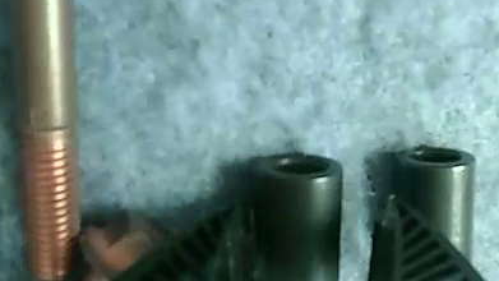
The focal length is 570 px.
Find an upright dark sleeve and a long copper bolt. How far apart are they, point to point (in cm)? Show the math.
Upright dark sleeve: at (297, 242), depth ~ 10.9 cm
Long copper bolt: at (47, 56), depth ~ 9.5 cm
Gap in the image plane ~ 5.3 cm
Depth gap = 10.9 - 9.5 = 1.4 cm
Distance = sqrt(gap in the image plane**2 + depth gap**2) = sqrt(5.3**2 + 1.4**2) = 5.5 cm
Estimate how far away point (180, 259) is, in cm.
10.1
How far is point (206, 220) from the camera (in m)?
0.109
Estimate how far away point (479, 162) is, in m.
0.146
